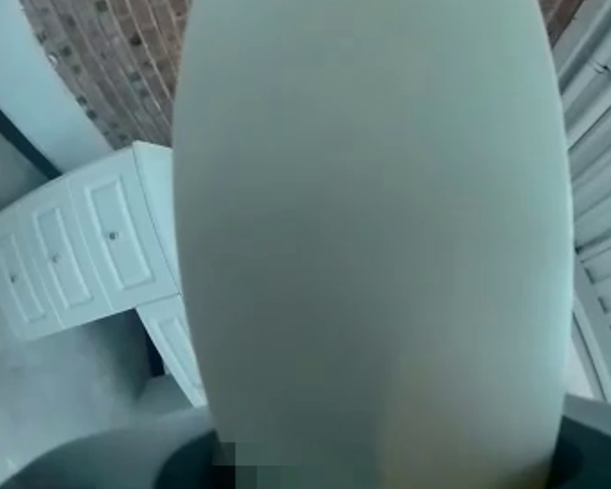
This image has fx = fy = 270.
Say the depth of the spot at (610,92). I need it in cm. 58.9cm or so.
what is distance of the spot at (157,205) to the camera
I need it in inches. Somewhere near 25.7in.
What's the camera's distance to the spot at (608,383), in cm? Depth: 92.9cm.
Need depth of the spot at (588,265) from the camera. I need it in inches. The camera is 47.0in from the spot at (588,265).
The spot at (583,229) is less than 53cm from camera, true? No.
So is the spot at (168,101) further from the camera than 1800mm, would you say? No.
